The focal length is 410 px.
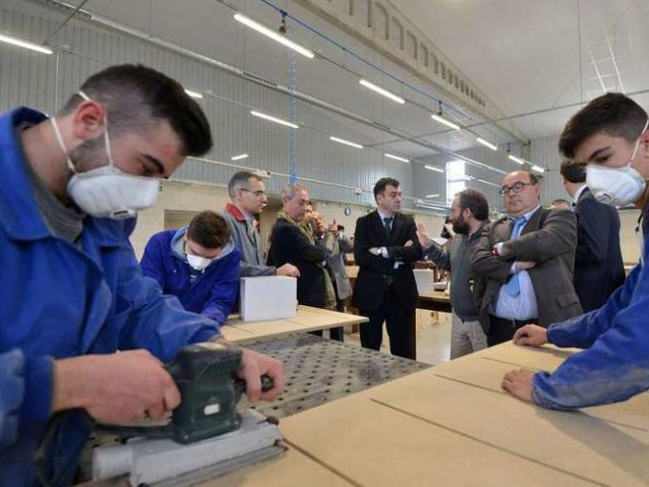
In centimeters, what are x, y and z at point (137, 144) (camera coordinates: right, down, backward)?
(-34, -18, -79)

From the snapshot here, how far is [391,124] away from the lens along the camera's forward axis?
11.2m

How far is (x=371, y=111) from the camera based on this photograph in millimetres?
10171

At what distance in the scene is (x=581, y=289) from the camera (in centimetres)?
201

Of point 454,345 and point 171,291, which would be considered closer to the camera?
point 171,291

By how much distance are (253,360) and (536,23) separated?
7.14m

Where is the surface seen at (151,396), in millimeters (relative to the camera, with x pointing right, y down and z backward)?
(-249, 225, -627)

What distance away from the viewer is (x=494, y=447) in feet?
2.30

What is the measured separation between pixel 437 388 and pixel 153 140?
2.77ft

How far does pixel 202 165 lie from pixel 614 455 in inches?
347

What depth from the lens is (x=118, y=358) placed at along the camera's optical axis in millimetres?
615

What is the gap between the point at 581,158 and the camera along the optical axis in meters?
1.00

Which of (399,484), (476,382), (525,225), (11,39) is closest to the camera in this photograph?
(399,484)

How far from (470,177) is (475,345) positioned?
37.3 feet

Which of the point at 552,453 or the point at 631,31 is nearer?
the point at 552,453

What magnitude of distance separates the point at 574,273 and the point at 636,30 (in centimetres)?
632

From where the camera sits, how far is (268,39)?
7224mm

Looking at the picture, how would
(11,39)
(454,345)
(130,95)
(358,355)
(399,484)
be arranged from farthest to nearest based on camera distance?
1. (11,39)
2. (454,345)
3. (358,355)
4. (130,95)
5. (399,484)

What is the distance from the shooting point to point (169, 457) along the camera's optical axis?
25.1 inches

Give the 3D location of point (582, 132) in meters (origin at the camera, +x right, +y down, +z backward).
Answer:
(0.65, -0.28, -0.96)

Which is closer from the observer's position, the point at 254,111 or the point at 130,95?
the point at 130,95

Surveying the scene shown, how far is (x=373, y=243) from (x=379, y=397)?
1.94 meters

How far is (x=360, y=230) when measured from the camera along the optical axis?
2.86 meters
